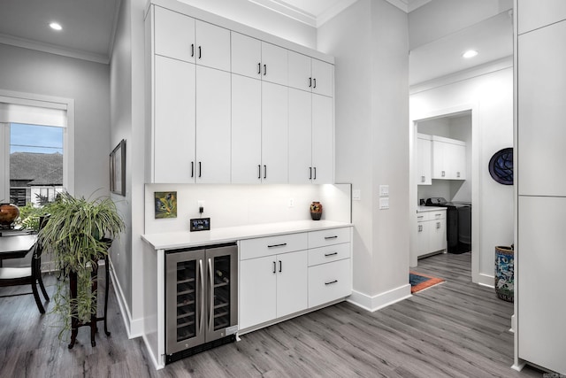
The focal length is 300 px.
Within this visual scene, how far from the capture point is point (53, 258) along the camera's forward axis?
2.25m

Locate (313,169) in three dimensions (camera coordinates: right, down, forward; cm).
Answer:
(34, -21, 333)

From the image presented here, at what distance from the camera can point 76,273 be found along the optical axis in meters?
2.35

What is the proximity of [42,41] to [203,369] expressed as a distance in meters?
4.93

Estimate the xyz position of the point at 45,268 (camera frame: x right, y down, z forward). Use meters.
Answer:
(-3.46, 1.16, 4.39)

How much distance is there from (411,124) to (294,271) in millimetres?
3382

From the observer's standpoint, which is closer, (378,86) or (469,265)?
(378,86)

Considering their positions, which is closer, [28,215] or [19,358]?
[19,358]

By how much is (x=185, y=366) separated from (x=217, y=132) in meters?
1.85

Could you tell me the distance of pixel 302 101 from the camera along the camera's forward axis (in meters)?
3.23

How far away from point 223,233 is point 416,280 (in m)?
2.85

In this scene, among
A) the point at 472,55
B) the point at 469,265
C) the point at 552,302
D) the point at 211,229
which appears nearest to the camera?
the point at 552,302

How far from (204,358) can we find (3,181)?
406 cm

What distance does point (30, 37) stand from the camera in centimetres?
418

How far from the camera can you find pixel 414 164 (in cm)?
479

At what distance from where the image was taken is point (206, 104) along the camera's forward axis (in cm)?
260

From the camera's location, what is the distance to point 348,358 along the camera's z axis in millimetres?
2271

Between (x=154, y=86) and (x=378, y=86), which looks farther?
(x=378, y=86)

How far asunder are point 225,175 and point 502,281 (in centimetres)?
329

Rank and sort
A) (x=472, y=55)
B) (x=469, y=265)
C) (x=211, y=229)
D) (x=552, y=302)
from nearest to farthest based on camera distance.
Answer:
1. (x=552, y=302)
2. (x=211, y=229)
3. (x=472, y=55)
4. (x=469, y=265)

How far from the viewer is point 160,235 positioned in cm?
255

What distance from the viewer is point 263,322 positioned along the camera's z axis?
267 centimetres

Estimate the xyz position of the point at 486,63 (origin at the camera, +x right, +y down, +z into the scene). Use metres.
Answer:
(2.70, -1.66, 3.99)
